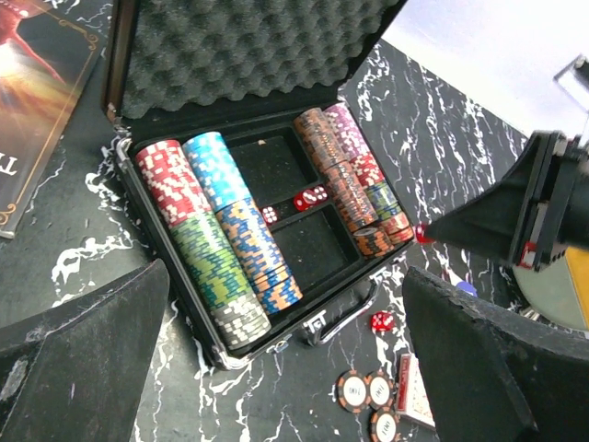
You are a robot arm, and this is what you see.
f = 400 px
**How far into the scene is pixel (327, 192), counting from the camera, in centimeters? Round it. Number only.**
44

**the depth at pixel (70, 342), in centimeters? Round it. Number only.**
8

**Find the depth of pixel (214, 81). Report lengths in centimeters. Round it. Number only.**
35

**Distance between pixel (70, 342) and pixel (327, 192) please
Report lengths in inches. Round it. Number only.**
15

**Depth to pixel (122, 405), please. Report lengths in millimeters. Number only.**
109

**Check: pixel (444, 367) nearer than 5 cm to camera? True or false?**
false

